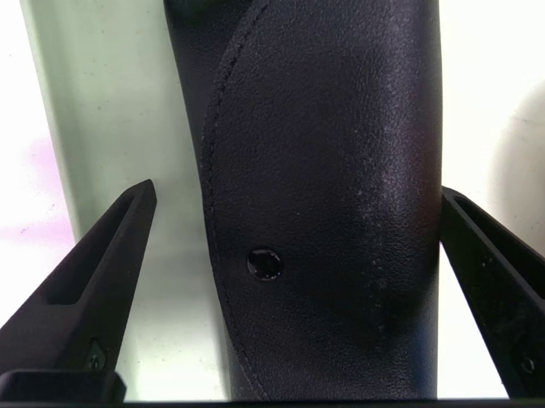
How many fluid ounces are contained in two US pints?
Two US pints contain 32 US fluid ounces.
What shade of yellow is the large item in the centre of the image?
It is not yellow; it is black.
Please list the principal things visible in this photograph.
A leather-like pouch, gripper fingers and a pale green surface
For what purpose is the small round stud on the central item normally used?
Fastening a flap closed
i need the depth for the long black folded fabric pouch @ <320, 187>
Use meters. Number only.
0.094
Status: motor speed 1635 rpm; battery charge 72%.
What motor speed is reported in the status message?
1635 rpm
